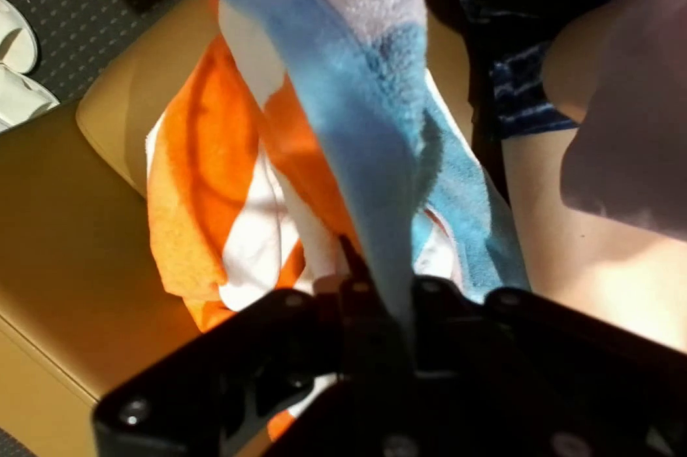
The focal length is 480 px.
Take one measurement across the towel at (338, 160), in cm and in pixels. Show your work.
True span ≈ 32.3 cm
Opposite edges: (148, 160), (476, 160)
Span in pixels = 476 − 148 = 328 px
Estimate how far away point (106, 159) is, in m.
0.558
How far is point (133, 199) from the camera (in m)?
0.568
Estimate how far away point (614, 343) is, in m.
0.103
